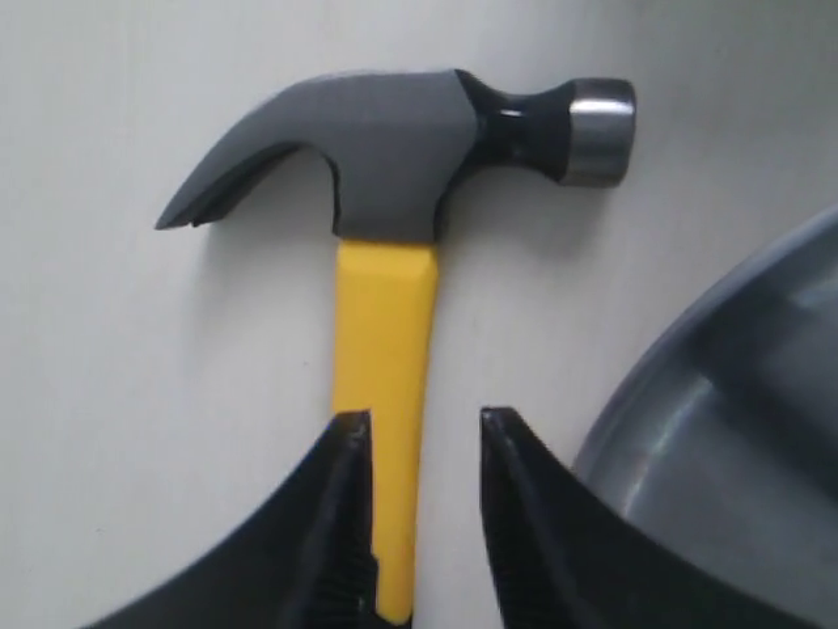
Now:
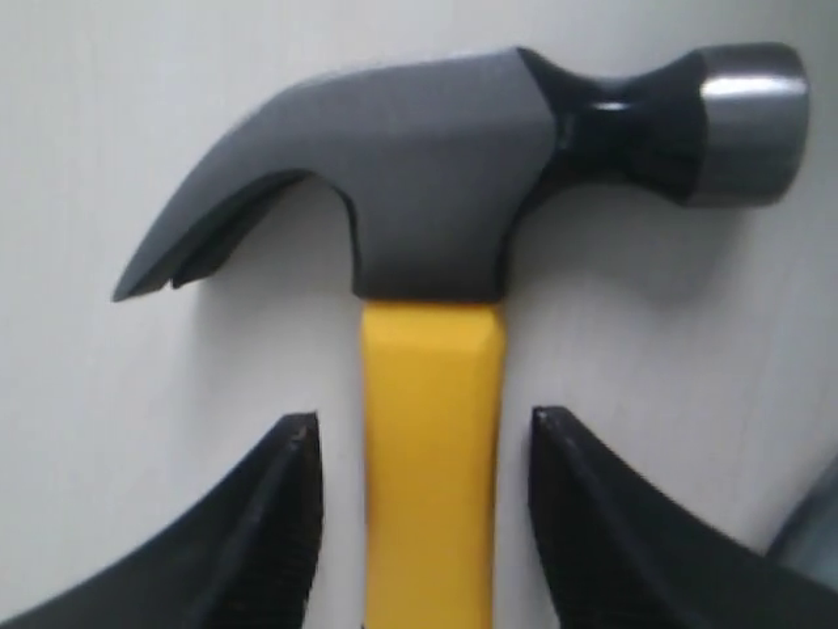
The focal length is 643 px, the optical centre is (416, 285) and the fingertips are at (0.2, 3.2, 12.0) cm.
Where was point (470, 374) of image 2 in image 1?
[412, 295]
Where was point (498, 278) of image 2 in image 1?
[435, 227]
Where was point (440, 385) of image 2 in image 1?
[388, 300]
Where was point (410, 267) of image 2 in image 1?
[374, 216]
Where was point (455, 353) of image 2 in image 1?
[402, 279]
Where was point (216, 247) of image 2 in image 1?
[228, 198]
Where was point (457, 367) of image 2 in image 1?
[403, 290]
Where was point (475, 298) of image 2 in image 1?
[419, 241]
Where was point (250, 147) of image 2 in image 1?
[269, 122]
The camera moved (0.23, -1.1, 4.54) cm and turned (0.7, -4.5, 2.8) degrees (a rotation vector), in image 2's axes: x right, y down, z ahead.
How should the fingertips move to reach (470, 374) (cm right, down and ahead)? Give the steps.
Match in image 1: (412, 295)
Lens distortion: small
Corrected for the turn = (412, 295) rotated by (-0.7, 4.5, -2.8) degrees = (463, 302)
Shift in y = 302 - 374 = -72 px
Pixels from centre = 302 - 285 = 17 px
Depth = (focal length · move down - pixels from centre · move ahead) / shift = (643 · (-1.1) - 17 · 4.54) / (-72) = (-707.3 - 77.18) / (-72) = -784.48 / (-72) = 10.9 cm
Right of the camera = (x - centre x) · depth / focal length = (470 - 416) · 10.9 / 643 = 0.9 cm
Down from the camera = (y - centre y) · depth / focal length = (374 - 285) · 10.9 / 643 = 1.5 cm
Offset = (right, down, depth) - fingertips = (0.9, 1.5, 10.9) - (0.2, 3.2, 12.0) = (0.7, -1.7, -1.1) cm
Would the fingertips close on that exact spot? no
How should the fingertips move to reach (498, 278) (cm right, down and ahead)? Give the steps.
Match in image 1: (435, 227)
Lens distortion: small
Corrected for the turn = (435, 227) rotated by (-0.7, 4.5, -2.8) degrees = (483, 233)
Shift in y = 233 - 278 = -45 px
Pixels from centre = 233 - 285 = -52 px
Depth = (focal length · move down - pixels from centre · move ahead) / shift = (643 · (-1.1) - (-52) · 4.54) / (-45) = (-707.3 - (-236.08)) / (-45) = -471.22 / (-45) = 10.5 cm
Right of the camera = (x - centre x) · depth / focal length = (498 - 416) · 10.5 / 643 = 1.3 cm
Down from the camera = (y - centre y) · depth / focal length = (278 - 285) · 10.5 / 643 = -0.1 cm
Offset = (right, down, depth) - fingertips = (1.3, -0.1, 10.5) - (0.2, 3.2, 12.0) = (1.1, -3.3, -1.5) cm
Would the fingertips close on that exact spot? no
